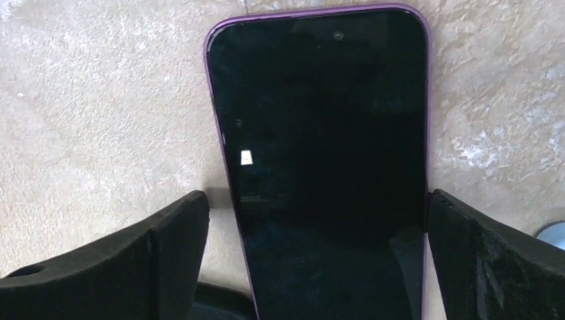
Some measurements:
Guess how far the spot at pixel column 79, row 182 is from the lens. In cm, please. Reply in plain English.

The photo places the spot at pixel column 79, row 182 at a depth of 15.9 centimetres.

I'm checking: the spot at pixel column 203, row 51 further than 30 centimetres from the camera? Write 1 for yes and 0 for no.

0

Distance from the spot at pixel column 289, row 153 to the spot at pixel column 203, row 51 (cm)? Reply in plain English.

A string stretched from the spot at pixel column 203, row 51 to the spot at pixel column 289, row 153 would measure 4.5 centimetres.

Say how far the spot at pixel column 287, row 15 is from the spot at pixel column 392, row 89. In cm, please. Reply in plain English.

distance from the spot at pixel column 287, row 15 to the spot at pixel column 392, row 89 is roughly 4.1 centimetres

i need the depth for the spot at pixel column 362, row 259
In cm, please. Reply in plain English.

The spot at pixel column 362, row 259 appears at a camera distance of 15.4 centimetres.

